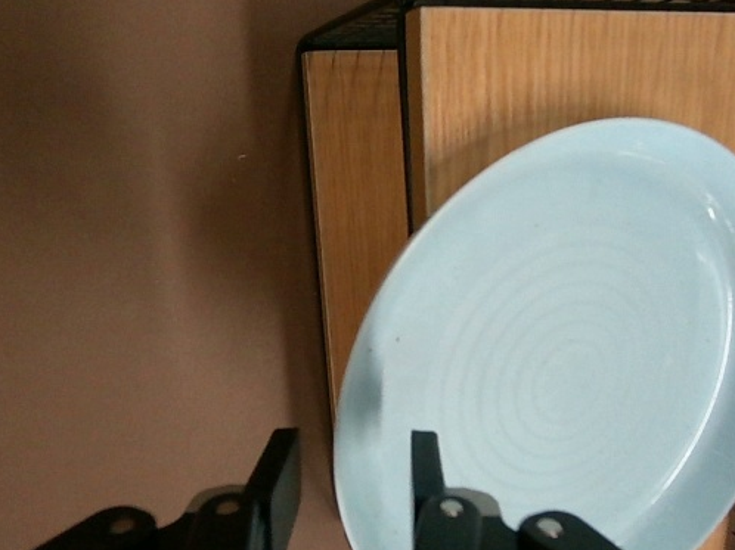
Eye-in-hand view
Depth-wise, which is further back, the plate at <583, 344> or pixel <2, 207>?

Pixel <2, 207> is the farther one.

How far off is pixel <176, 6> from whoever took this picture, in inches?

About 10.9 in from the camera.

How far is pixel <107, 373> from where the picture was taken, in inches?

About 12.2 in from the camera.

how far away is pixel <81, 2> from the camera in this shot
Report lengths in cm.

It's roughly 26.5 cm from the lens.

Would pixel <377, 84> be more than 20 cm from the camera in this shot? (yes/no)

yes

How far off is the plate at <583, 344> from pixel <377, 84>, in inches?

About 7.5 in, straight-line.

